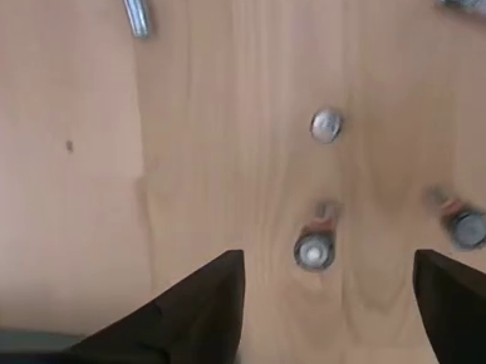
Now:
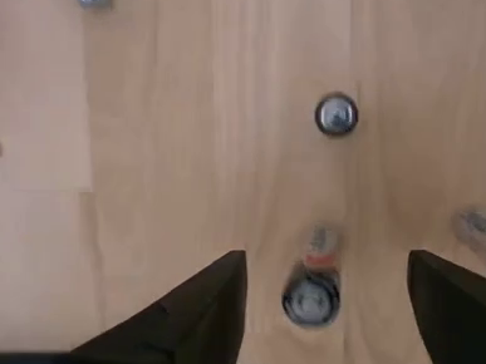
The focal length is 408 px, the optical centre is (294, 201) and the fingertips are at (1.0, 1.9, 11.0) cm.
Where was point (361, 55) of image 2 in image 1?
[349, 73]
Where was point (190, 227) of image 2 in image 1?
[220, 207]
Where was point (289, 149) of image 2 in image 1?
[294, 147]
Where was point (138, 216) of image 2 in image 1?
[180, 199]
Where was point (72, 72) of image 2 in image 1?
[126, 88]
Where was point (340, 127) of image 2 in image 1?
[330, 133]
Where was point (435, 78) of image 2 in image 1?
[407, 88]
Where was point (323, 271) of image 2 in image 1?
[323, 231]
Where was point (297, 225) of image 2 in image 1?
[303, 202]
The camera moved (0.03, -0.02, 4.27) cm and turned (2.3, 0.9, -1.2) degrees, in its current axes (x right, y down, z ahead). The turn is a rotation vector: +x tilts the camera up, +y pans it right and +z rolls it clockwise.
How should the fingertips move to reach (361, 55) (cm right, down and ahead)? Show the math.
Same point in image 1: (349, 73)
Lens distortion: small
Corrected for the turn = (349, 73) rotated by (-2.3, -0.9, 1.2) degrees = (344, 92)
Disparity in y = 92 - 55 = 37 px
Pixels from centre = 92 - 201 = -109 px
Depth = (focal length * move down - pixels from centre * move ahead) / disparity = (408 * (-0.02) - (-109) * 4.27) / 37 = (-8.16 - (-465.43)) / 37 = 457.27 / 37 = 12.4 cm
Right of the camera = (x - centre x) * depth / focal length = (361 - 294) * 12.4 / 408 = 2.0 cm
Down from the camera = (y - centre y) * depth / focal length = (55 - 201) * 12.4 / 408 = -4.4 cm
Offset = (right, down, depth) - fingertips = (2.0, -4.4, 12.4) - (1.0, 1.9, 11.0) = (1.0, -6.3, 1.4) cm
Between the fingers? no
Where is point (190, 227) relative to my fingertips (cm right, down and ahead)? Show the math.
Same point in image 1: (220, 207)
Lens distortion: small
Corrected for the turn = (220, 207) rotated by (-2.3, -0.9, 1.2) degrees = (213, 222)
Disparity in x = 213 - 190 = 23 px
Pixels from centre = 213 - 294 = -81 px
Depth = (focal length * move right - pixels from centre * move ahead) / disparity = (408 * 0.03 - (-81) * 4.27) / 23 = (12.24 - (-345.87)) / 23 = 358.11 / 23 = 15.6 cm
Right of the camera = (x - centre x) * depth / focal length = (190 - 294) * 15.6 / 408 = -4.0 cm
Down from the camera = (y - centre y) * depth / focal length = (227 - 201) * 15.6 / 408 = 1.0 cm
Offset = (right, down, depth) - fingertips = (-4.0, 1.0, 15.6) - (1.0, 1.9, 11.0) = (-5.0, -0.9, 4.6) cm
Between the fingers? no
